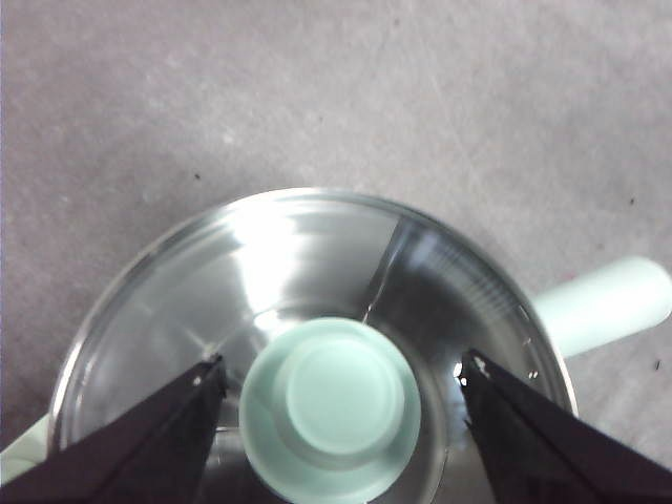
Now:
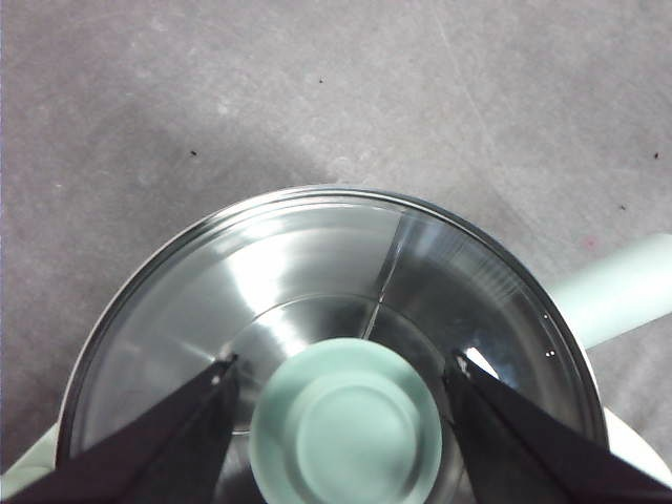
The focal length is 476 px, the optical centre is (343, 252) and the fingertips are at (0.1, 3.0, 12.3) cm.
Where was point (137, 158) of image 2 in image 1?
[143, 178]
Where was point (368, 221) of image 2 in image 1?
[365, 226]
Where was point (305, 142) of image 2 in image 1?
[303, 172]
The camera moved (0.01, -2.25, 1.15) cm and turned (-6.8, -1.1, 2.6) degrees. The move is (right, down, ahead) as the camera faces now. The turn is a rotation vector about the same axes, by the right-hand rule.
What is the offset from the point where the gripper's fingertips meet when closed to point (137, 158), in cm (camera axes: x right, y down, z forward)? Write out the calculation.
Match in image 1: (143, 178)
Lens distortion: small
With the camera's turn undone = (143, 178) rotated by (6.8, 1.1, -2.6) degrees = (144, 129)
Shift in y = 129 - 158 = -29 px
Pixels from centre = 129 - 252 = -123 px
Depth = (focal length * move down - pixels from centre * move ahead) / shift = (476 * (-2.25) - (-123) * 1.15) / (-29) = (-1071 - (-141.45)) / (-29) = -929.55 / (-29) = 32.1 cm
Right of the camera = (x - centre x) * depth / focal length = (137 - 343) * 32.1 / 476 = -13.9 cm
Down from the camera = (y - centre y) * depth / focal length = (158 - 252) * 32.1 / 476 = -6.3 cm
From the fingertips = (right, down, depth) - fingertips = (-13.9, -6.3, 32.1) - (0.1, 3.0, 12.3) = (-14.0, -9.3, 19.8) cm
Is that point where the fingertips would close? no
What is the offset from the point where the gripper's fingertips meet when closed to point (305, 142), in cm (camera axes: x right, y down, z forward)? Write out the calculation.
Match in image 1: (303, 172)
Lens distortion: small
With the camera's turn undone = (303, 172) rotated by (6.8, 1.1, -2.6) degrees = (306, 114)
Shift in y = 114 - 142 = -28 px
Pixels from centre = 114 - 252 = -138 px
Depth = (focal length * move down - pixels from centre * move ahead) / shift = (476 * (-2.25) - (-138) * 1.15) / (-28) = (-1071 - (-158.7)) / (-28) = -912.3 / (-28) = 32.6 cm
Right of the camera = (x - centre x) * depth / focal length = (305 - 343) * 32.6 / 476 = -2.6 cm
Down from the camera = (y - centre y) * depth / focal length = (142 - 252) * 32.6 / 476 = -7.5 cm
From the fingertips = (right, down, depth) - fingertips = (-2.6, -7.5, 32.6) - (0.1, 3.0, 12.3) = (-2.7, -10.5, 20.3) cm
Is that point where the fingertips would close? no
